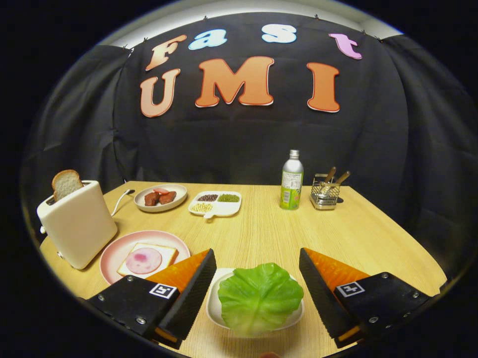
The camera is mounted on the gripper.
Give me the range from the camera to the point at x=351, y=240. 29.6 centimeters
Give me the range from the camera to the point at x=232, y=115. 71.0 centimeters
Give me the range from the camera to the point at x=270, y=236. 36.7 centimeters
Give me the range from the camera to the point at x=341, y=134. 61.9 centimeters
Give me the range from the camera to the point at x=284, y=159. 73.4 centimeters
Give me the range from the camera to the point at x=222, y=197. 57.5 centimeters
